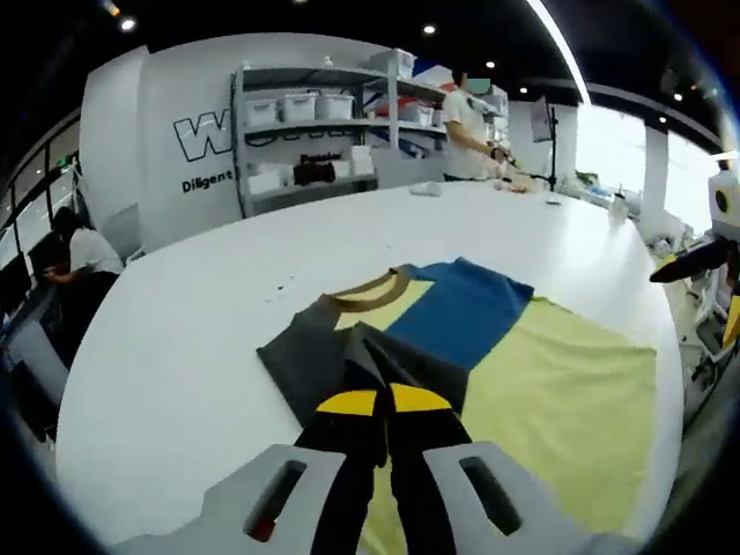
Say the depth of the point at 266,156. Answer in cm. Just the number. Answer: 210.4
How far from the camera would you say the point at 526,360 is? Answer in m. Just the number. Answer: 0.211
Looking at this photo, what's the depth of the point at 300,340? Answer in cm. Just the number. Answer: 25.3
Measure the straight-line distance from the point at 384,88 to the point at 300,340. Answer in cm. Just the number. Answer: 312.0
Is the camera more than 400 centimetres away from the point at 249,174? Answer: No
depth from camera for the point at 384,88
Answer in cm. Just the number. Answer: 230.6
